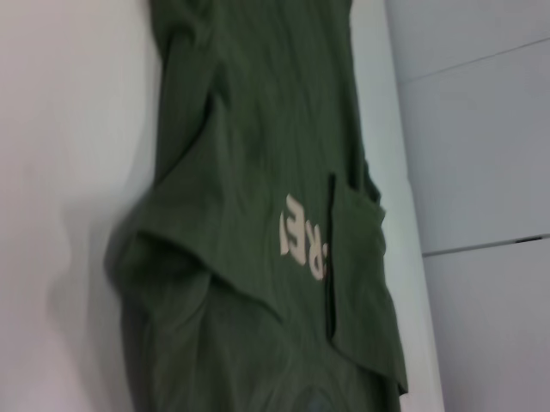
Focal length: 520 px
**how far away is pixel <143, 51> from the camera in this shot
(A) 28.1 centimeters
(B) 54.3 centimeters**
A

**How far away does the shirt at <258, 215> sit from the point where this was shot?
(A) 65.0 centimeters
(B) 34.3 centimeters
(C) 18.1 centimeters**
B

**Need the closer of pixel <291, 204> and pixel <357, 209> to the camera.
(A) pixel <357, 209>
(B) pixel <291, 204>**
B

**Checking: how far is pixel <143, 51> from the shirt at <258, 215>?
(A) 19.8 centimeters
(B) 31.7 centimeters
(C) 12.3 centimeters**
C

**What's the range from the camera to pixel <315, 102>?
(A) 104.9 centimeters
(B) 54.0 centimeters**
B

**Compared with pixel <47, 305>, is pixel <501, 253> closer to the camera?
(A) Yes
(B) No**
B

